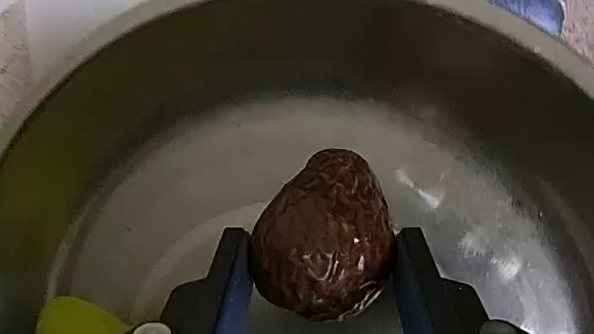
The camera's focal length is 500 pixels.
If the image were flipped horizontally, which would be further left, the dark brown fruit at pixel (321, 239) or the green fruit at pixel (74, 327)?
the dark brown fruit
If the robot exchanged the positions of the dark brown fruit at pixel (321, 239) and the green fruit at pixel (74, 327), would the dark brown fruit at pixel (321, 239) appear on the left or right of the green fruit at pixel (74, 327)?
left
